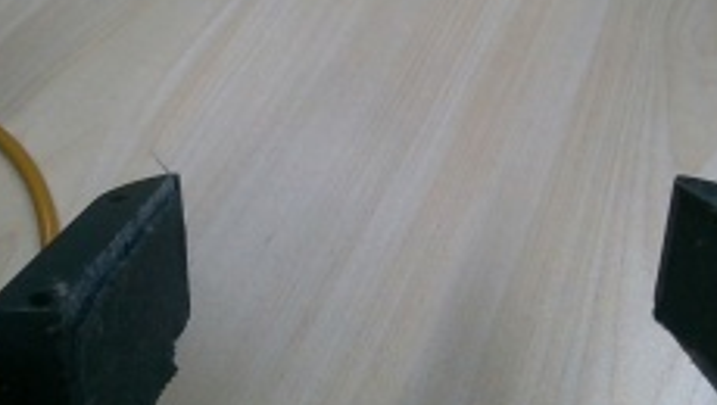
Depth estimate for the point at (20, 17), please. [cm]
The camera is 23.7 centimetres from the point at (20, 17).
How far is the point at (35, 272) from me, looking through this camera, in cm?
About 7.2 centimetres from the camera.
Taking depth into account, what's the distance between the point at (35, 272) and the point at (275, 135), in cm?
About 13.9 centimetres apart.
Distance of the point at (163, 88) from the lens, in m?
Approximately 0.218 metres.
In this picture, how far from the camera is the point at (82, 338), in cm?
6.8 centimetres from the camera.
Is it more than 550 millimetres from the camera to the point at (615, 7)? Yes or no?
no
